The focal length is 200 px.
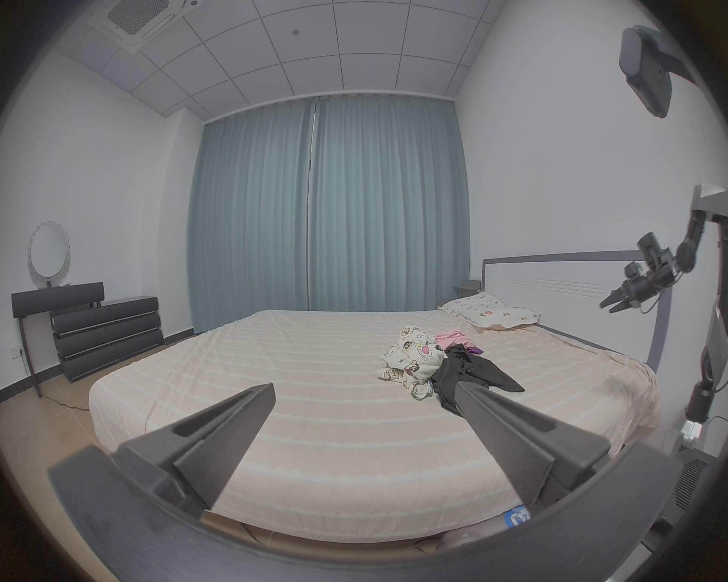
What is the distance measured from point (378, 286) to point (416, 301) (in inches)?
16.83

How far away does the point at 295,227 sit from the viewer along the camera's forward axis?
192.3 centimetres

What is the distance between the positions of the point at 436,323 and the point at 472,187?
1.539 meters

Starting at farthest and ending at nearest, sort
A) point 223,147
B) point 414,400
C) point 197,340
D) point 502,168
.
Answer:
point 223,147, point 502,168, point 197,340, point 414,400

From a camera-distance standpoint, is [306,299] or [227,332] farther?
[306,299]

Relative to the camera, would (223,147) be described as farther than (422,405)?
Yes

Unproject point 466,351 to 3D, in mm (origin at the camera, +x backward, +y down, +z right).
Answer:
(-641, 217, 371)

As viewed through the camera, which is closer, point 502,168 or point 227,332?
point 227,332

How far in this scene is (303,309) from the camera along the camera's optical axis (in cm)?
200.0

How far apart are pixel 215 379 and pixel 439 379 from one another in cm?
70.3

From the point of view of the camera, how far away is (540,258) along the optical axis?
3.126ft

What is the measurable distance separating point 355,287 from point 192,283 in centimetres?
206.8

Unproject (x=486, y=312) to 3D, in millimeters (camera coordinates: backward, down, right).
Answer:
(-1095, 133, 764)

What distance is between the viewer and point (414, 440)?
13.49 inches

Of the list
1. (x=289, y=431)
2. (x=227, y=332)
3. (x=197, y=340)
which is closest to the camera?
(x=289, y=431)

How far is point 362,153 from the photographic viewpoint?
1832 mm

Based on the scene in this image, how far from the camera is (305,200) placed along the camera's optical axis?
6.202 ft

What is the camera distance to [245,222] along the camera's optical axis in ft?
6.312

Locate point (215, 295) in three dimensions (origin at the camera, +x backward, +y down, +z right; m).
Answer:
(-2.026, 0.058, -1.762)

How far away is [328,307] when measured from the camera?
2.007 m

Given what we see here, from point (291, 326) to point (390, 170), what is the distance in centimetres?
177.9

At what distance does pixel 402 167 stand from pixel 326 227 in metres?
1.035

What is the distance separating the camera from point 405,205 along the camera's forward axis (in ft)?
6.199
